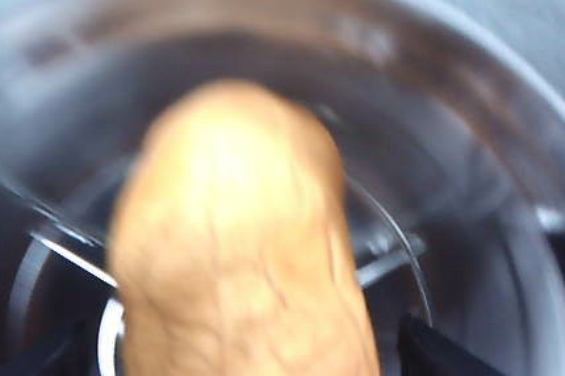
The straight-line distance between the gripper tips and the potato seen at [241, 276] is 3.3 centimetres.
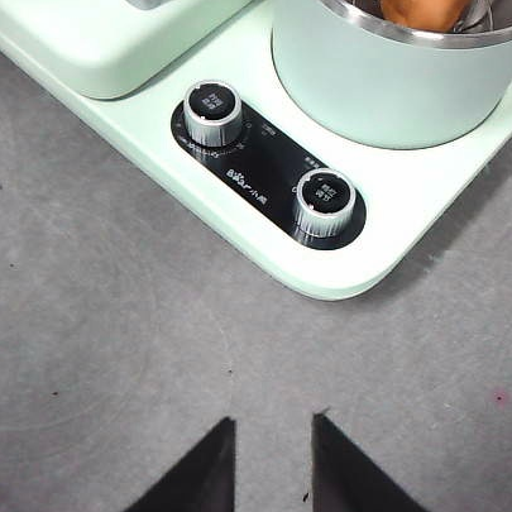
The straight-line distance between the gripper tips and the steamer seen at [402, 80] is 23.2 centimetres.
